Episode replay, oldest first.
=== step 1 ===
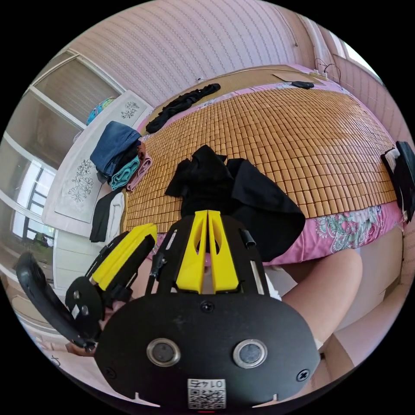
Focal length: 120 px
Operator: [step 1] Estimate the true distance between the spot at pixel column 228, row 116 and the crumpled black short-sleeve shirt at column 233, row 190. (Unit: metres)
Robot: about 0.540 meters
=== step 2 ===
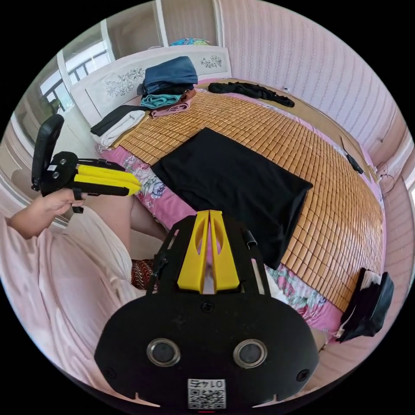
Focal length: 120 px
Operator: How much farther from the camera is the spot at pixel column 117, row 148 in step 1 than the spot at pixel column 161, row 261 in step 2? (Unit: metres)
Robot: 0.430 meters
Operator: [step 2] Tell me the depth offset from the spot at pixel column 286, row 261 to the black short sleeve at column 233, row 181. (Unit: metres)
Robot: about 0.093 meters
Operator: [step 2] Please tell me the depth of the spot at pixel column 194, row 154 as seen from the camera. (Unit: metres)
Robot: about 0.422 meters
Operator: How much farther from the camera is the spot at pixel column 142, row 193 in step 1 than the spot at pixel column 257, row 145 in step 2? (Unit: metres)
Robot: 0.178 meters
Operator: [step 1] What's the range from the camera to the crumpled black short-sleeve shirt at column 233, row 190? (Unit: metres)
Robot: about 0.324 meters
